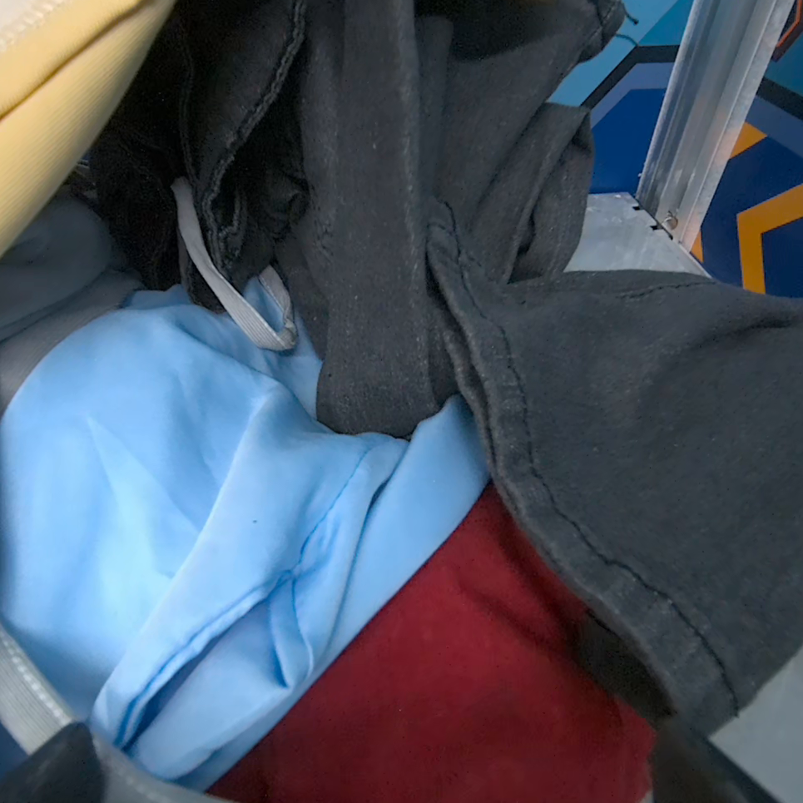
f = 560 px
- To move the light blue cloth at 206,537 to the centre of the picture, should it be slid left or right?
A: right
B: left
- A
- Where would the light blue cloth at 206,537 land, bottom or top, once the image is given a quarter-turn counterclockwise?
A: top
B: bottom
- B
